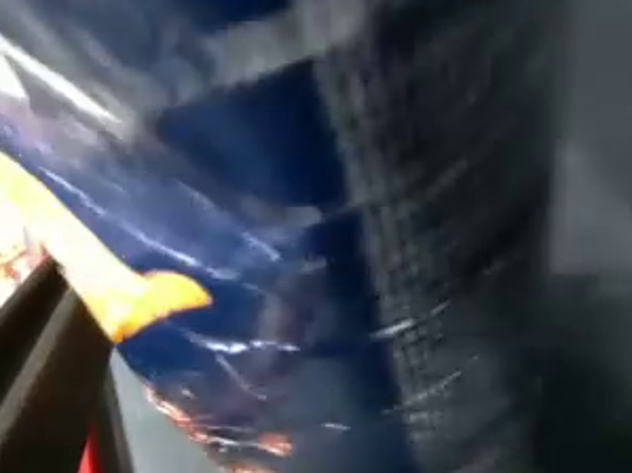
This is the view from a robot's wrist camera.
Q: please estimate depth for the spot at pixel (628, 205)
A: 18.8 centimeters.
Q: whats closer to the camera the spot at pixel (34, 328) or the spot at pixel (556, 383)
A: The spot at pixel (34, 328).
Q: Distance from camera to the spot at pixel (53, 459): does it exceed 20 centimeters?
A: No.
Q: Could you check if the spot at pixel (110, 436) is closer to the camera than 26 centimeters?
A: Yes.
